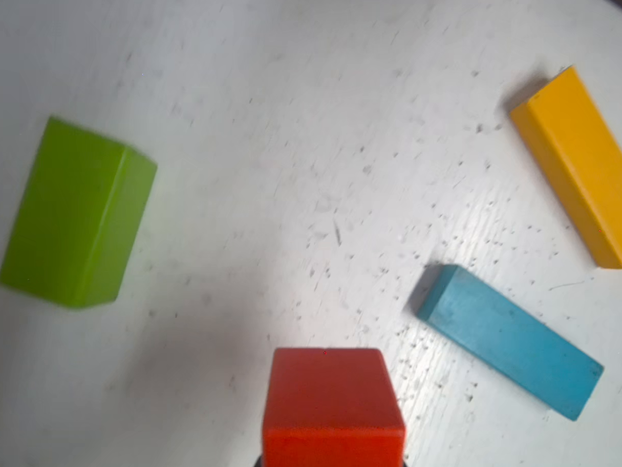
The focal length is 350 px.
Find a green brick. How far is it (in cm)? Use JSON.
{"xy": [89, 181], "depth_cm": 12.6}
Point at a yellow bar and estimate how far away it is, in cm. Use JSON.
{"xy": [561, 126], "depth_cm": 16.1}
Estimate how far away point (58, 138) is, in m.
0.124
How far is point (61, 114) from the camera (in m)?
0.151
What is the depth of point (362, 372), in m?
0.087
